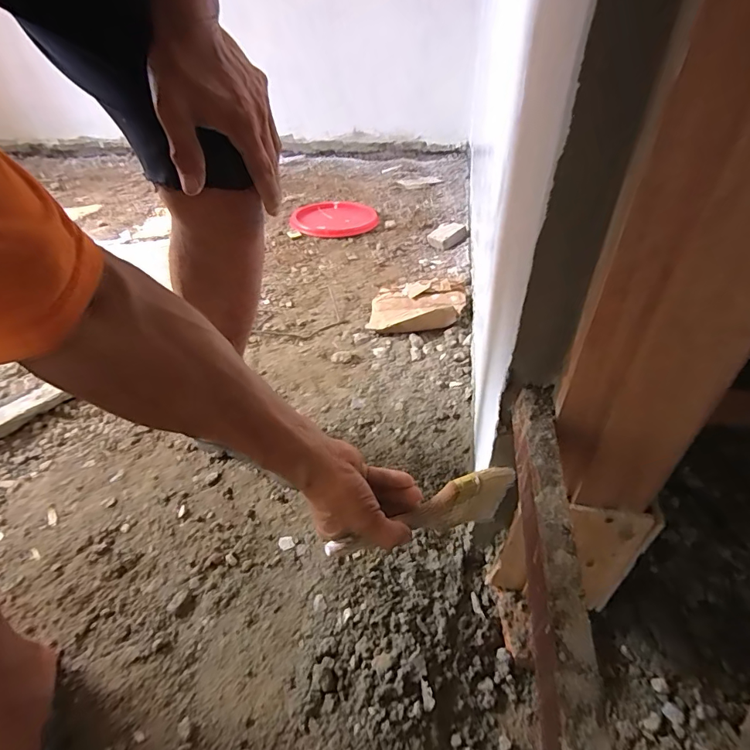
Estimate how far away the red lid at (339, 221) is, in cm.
157.0
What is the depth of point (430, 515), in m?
0.442
